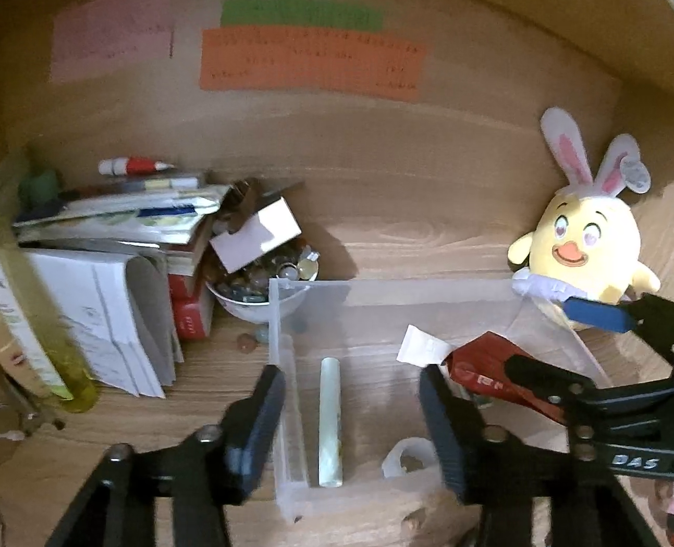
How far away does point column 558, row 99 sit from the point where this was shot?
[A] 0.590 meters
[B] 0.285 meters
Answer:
[B] 0.285 meters
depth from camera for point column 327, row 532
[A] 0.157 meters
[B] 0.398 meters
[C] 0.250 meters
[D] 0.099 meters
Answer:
[A] 0.157 meters
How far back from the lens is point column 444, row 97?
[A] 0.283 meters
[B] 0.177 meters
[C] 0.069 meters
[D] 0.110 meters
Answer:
[A] 0.283 meters
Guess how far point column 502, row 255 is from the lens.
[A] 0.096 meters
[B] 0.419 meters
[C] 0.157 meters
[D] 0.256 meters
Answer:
[B] 0.419 meters
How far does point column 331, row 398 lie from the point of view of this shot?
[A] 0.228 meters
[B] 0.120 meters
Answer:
[A] 0.228 meters
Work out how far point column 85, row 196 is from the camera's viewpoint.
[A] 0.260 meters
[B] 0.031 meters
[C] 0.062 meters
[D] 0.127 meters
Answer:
[A] 0.260 meters
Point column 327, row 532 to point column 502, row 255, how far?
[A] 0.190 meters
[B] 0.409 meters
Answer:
[B] 0.409 meters
